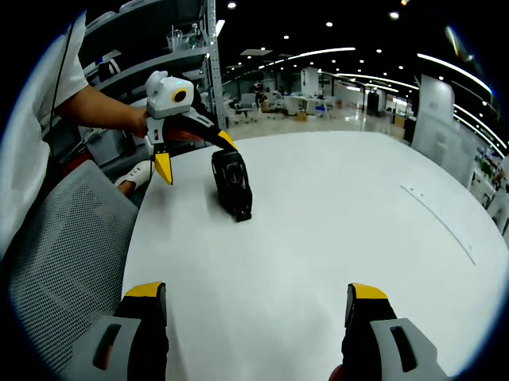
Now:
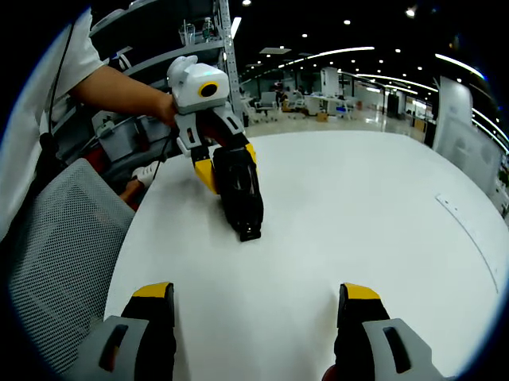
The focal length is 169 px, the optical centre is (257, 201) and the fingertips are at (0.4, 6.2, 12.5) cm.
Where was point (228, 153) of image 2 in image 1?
[225, 155]
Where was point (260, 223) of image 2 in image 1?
[250, 207]
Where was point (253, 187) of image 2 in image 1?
[244, 180]
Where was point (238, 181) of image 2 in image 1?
[235, 176]
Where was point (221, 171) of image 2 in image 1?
[219, 169]
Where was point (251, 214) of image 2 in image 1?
[243, 201]
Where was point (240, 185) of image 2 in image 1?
[236, 179]
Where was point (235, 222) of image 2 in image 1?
[231, 208]
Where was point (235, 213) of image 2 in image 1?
[230, 201]
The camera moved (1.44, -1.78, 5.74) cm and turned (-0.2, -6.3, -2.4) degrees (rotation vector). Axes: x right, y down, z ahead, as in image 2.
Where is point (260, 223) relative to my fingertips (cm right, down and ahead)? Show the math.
Match in image 1: (250, 207)
Lens distortion: too large to triangulate
Depth by eye ≈ 19.1 cm
Right of the camera = (x - centre x) · depth / focal length = (260 - 257) · 19.1 / 169 = 0.3 cm
Down from the camera = (y - centre y) · depth / focal length = (223 - 201) · 19.1 / 169 = 2.5 cm
From the fingertips = (right, down, depth) - fingertips = (0.3, 2.5, 19.1) - (0.4, 6.2, 12.5) = (-0.1, -3.7, 6.6) cm
Between the fingers? no
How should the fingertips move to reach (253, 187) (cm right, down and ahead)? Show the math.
Match in image 1: (244, 180)
Lens distortion: small
Without the rotation = (244, 180) rotated by (0.2, 6.3, 2.4) degrees = (264, 179)
Disparity in x = 264 - 253 = 11 px
Pixels from centre = 264 - 257 = 7 px
Depth = (focal length · move right - pixels from centre · move ahead) / disparity = (169 · 1.44 - 7 · 5.74) / 11 = (243.36 - 40.18) / 11 = 203.18 / 11 = 18.5 cm
Right of the camera = (x - centre x) · depth / focal length = (253 - 257) · 18.5 / 169 = -0.4 cm
Down from the camera = (y - centre y) · depth / focal length = (187 - 201) · 18.5 / 169 = -1.5 cm
From the fingertips = (right, down, depth) - fingertips = (-0.4, -1.5, 18.5) - (0.4, 6.2, 12.5) = (-0.8, -7.7, 6.0) cm
Between the fingers? no
